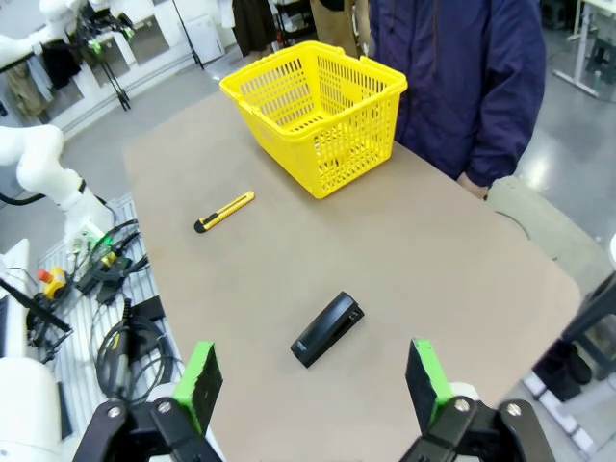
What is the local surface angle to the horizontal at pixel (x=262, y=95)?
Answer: Approximately 84°.
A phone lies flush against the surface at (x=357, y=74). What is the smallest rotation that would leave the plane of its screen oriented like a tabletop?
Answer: Approximately 87°.
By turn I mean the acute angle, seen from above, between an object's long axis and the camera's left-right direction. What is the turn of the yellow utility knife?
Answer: Approximately 33°.
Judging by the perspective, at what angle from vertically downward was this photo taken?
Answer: Approximately 41°.
